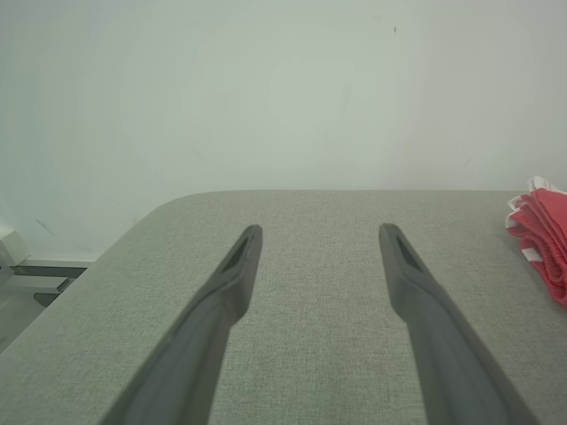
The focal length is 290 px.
depth from camera for the spot at pixel column 461, row 160
[inches]
=> About 22.6 in.
What distance is there between the spot at pixel column 461, row 160 and the spot at pixel column 439, row 349 in inches?
=> About 25.0 in.
How far apart are the spot at pixel column 534, row 39 and the spot at pixel column 431, row 374 in real space, point to point in inches?
=> About 26.8 in.
What is the direct line distance between the spot at pixel column 160, row 25 and the spot at pixel column 556, row 288 in inches?
=> About 27.5 in.
Camera distance of the spot at pixel column 556, row 288 in inches?
=> About 8.6 in.
is the spot at pixel column 431, row 374 behind the spot at pixel column 298, row 25 depth-wise
Yes or no?
=> No.
Can you tell me whether the spot at pixel column 439, row 349 or the spot at pixel column 160, row 25 is closer to the camera?
=> The spot at pixel column 439, row 349.
